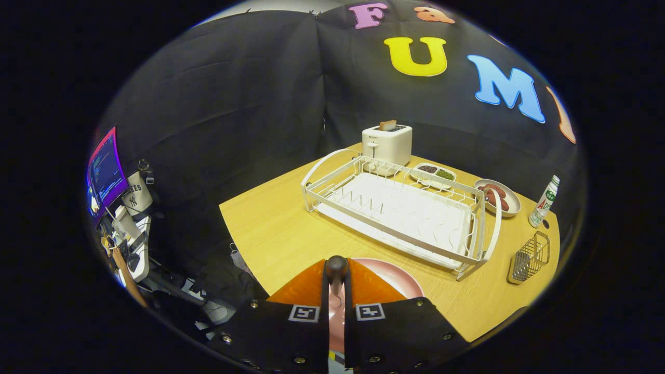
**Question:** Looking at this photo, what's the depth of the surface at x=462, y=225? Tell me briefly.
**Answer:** Roughly 304 millimetres.

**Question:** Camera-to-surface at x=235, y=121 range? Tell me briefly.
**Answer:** Roughly 647 millimetres from the viewpoint.

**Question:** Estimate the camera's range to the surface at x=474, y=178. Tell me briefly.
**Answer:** The surface at x=474, y=178 sits about 510 millimetres away.

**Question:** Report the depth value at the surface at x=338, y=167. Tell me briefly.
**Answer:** That's 611 millimetres.

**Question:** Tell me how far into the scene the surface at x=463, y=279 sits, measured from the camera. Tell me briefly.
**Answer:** It's 198 millimetres away.

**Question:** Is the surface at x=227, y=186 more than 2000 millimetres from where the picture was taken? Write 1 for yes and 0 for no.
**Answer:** 0

